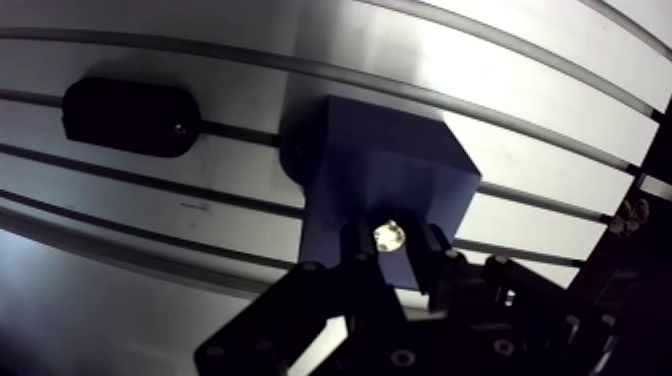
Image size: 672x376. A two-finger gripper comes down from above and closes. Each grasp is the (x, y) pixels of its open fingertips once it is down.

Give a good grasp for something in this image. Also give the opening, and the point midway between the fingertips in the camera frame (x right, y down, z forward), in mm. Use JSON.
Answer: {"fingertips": [[124, 65], [130, 157]], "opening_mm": 65, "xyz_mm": [-127, -51, 224]}

